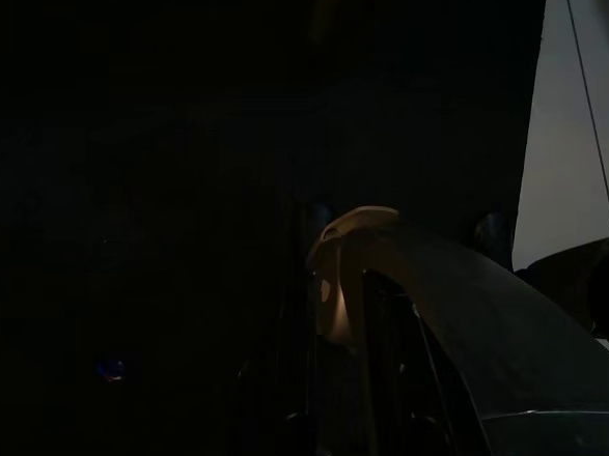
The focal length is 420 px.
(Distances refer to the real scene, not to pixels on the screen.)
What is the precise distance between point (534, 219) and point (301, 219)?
39.8 cm

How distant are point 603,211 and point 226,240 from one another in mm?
648

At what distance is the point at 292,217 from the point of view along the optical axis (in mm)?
654

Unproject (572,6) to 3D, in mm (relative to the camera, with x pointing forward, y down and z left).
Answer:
(720, -385, -465)

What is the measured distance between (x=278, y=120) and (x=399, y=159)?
20.1 centimetres

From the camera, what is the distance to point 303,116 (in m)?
0.650

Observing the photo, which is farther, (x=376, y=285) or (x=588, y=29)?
(x=588, y=29)

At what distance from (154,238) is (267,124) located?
244 mm

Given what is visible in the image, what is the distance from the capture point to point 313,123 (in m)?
0.652

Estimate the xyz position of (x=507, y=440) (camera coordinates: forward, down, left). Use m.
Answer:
(0.079, 0.041, -0.039)

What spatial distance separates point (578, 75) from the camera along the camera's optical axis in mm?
718

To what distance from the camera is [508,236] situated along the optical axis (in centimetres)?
68.1

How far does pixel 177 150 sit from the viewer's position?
637 mm

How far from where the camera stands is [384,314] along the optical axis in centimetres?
8.6

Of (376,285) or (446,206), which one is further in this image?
(446,206)

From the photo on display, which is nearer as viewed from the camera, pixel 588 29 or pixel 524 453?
pixel 524 453

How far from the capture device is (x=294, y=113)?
0.648 m

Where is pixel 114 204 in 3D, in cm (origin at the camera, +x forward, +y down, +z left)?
(63.5, -3.6, 28.5)

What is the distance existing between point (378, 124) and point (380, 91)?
0.171 feet

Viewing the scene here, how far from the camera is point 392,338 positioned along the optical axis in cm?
8.0

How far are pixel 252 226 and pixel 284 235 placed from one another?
0.169 feet
